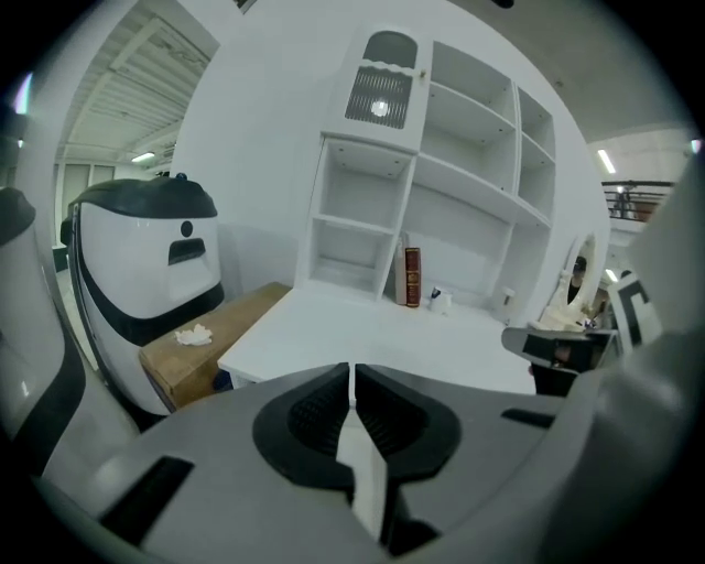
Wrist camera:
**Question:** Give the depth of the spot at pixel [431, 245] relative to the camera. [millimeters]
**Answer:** 754mm

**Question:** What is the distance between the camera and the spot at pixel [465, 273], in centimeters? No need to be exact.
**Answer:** 78cm

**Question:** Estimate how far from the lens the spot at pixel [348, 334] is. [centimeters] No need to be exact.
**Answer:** 39cm

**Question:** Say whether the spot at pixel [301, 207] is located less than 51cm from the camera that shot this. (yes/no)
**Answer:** no

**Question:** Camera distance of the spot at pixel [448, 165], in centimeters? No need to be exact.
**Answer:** 43cm

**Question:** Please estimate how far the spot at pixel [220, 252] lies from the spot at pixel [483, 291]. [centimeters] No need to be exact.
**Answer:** 154cm

